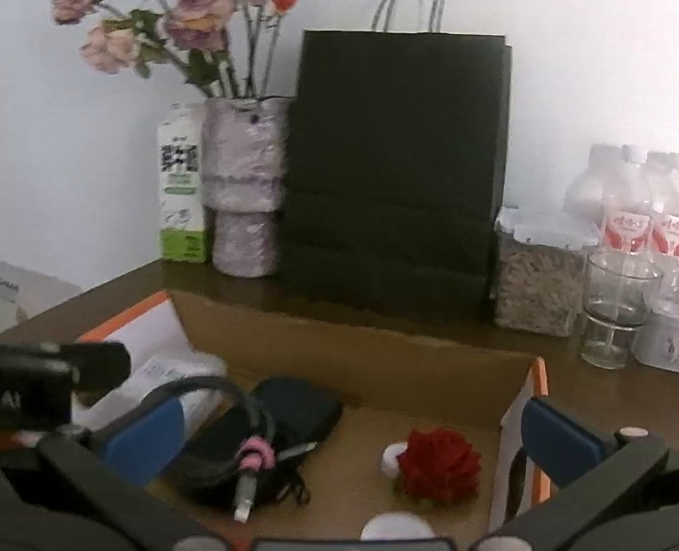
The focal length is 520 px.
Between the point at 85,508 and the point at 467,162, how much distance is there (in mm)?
525

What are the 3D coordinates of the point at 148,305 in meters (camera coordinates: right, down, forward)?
(-0.169, 0.026, 0.438)

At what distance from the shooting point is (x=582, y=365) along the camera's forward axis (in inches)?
19.72

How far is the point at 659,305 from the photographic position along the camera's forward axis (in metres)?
0.502

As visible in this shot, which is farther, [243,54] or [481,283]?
[243,54]

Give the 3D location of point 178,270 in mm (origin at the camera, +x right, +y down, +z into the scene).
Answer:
(-230, -6, 721)

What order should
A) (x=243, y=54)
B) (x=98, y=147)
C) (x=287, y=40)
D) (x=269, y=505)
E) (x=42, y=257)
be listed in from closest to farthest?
(x=269, y=505) < (x=243, y=54) < (x=287, y=40) < (x=98, y=147) < (x=42, y=257)

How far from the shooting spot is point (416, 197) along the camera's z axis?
57.3 cm

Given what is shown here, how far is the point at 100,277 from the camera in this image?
1.003 meters

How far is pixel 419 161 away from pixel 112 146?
0.618 metres

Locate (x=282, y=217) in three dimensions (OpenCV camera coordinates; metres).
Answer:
(-0.077, -0.078, 0.706)

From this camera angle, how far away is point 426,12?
0.609m

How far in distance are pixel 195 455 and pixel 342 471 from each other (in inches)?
4.14

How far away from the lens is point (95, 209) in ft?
3.114

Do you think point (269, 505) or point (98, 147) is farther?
point (98, 147)

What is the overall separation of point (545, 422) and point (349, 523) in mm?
227

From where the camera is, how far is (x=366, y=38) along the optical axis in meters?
0.558

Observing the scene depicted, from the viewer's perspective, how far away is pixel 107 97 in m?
0.858

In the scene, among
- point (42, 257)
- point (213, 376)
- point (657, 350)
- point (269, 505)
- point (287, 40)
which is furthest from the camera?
point (42, 257)

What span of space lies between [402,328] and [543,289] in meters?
0.167

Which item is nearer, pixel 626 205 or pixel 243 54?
pixel 626 205

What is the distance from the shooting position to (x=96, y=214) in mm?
953

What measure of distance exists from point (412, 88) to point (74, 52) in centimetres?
72.2
